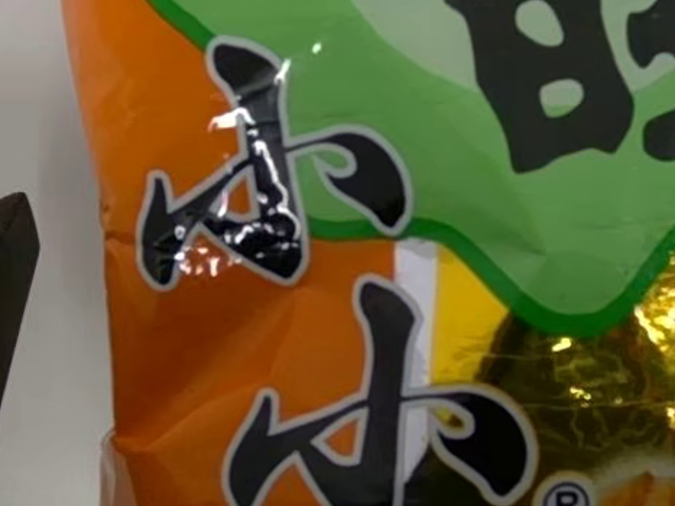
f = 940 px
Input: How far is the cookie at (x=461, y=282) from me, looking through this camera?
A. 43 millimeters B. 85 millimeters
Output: B.
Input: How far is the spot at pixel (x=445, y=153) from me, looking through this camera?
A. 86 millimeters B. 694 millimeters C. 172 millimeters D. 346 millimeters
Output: A.
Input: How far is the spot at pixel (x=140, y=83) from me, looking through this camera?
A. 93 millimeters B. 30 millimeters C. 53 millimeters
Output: A.
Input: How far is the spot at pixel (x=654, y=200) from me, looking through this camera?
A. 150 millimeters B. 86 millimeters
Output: B.
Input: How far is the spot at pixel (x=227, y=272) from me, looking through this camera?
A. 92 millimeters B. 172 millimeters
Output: A.
